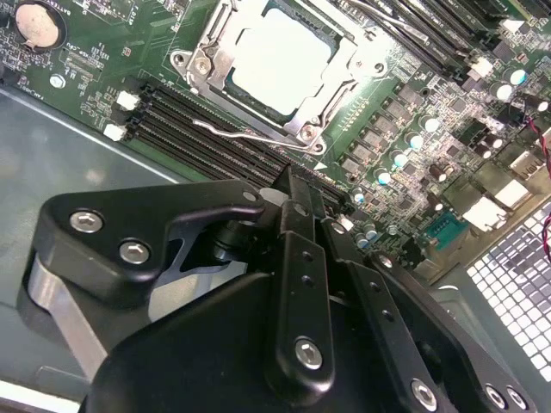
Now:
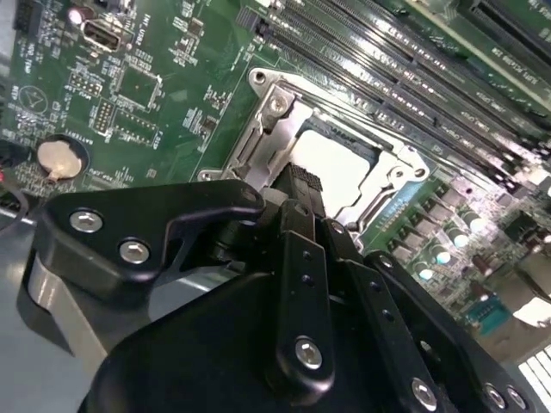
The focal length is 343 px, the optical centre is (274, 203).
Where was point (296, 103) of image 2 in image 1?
out of view
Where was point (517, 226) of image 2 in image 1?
[470, 133]
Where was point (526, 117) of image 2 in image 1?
[477, 14]
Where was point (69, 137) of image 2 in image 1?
[47, 4]
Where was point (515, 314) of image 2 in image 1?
[464, 216]
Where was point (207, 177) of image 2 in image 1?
[179, 61]
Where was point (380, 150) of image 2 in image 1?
[341, 36]
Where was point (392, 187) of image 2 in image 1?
[352, 80]
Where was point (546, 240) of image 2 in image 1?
[494, 146]
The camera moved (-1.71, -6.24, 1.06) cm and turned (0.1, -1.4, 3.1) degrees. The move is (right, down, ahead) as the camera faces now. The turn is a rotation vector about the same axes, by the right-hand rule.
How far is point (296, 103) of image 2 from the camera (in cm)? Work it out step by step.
In image 1: out of view, so can't triangulate
Depth by eye ~ 15.3 cm
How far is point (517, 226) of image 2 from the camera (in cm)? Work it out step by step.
In image 1: (470, 133)
Lens distortion: small
With the camera's turn undone = (470, 133) rotated by (-0.1, 1.4, -3.1) degrees = (477, 122)
Disparity in y = 122 - 226 = -104 px
Pixels from centre = 122 - 203 = -81 px
Depth = (focal length * move down - pixels from centre * move ahead) / disparity = (343 * (-6.24) - (-81) * 1.06) / (-104) = (-2140.32 - (-85.86)) / (-104) = -2054.46 / (-104) = 19.8 cm
